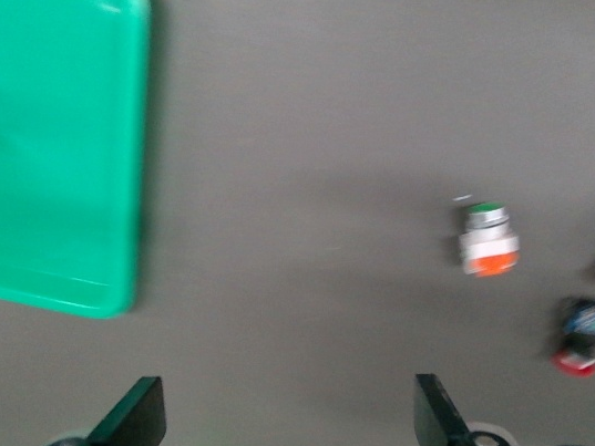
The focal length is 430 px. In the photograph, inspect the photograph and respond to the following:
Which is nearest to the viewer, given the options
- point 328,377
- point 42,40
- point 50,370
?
point 42,40

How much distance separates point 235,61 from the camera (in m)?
0.374

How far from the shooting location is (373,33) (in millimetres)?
357

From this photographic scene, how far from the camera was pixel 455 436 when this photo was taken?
0.357 ft

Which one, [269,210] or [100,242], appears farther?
[100,242]

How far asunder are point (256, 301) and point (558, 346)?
32.8cm

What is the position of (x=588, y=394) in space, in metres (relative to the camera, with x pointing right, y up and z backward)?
(0.329, -0.194, -0.458)

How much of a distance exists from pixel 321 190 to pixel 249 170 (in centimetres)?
7.0

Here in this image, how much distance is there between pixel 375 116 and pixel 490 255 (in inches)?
6.39

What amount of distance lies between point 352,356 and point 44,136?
1.242 ft

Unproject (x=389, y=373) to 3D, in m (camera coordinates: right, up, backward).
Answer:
(0.104, -0.170, -0.472)

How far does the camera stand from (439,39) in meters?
0.353

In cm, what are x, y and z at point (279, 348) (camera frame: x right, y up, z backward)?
(-1.9, -13.9, -47.3)

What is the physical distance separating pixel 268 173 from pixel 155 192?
112 mm

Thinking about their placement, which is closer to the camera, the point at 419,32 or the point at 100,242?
the point at 419,32

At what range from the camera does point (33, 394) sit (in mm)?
529

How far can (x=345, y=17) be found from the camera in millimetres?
355

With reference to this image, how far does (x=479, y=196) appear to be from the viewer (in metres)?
0.394

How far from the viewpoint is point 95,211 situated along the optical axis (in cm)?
43.3

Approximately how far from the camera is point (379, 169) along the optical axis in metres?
0.395

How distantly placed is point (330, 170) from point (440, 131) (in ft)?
0.340

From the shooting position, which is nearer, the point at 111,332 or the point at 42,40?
the point at 42,40

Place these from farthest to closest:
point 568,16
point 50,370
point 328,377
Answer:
1. point 50,370
2. point 328,377
3. point 568,16
